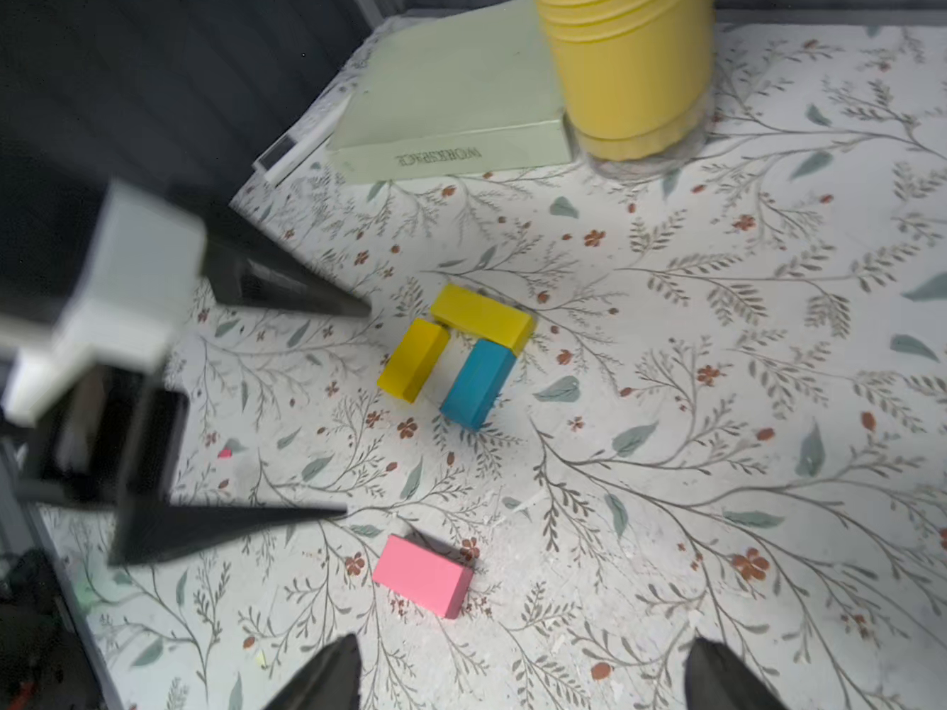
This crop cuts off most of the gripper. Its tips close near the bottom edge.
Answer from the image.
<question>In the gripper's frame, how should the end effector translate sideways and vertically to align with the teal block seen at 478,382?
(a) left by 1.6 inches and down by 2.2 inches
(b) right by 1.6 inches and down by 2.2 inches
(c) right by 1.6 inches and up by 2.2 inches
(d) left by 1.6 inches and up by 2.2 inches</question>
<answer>(a)</answer>
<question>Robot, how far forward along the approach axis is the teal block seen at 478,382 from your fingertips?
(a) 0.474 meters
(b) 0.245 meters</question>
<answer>(b)</answer>
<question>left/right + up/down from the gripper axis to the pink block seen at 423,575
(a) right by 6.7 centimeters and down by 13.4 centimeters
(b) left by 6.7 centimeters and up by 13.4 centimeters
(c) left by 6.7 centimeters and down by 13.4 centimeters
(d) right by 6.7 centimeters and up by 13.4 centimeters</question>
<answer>(c)</answer>
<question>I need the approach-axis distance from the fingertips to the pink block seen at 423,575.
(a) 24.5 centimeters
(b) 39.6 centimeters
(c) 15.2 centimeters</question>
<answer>(c)</answer>
